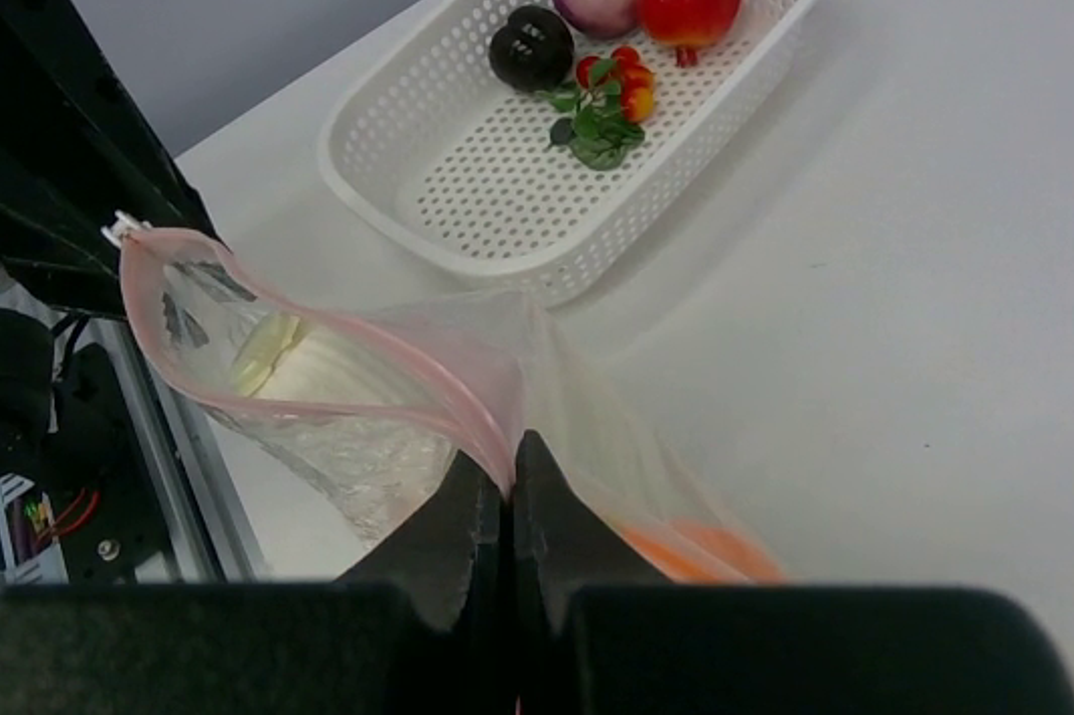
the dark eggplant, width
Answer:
Something like 65mm.
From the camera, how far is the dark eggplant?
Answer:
The depth is 596mm.
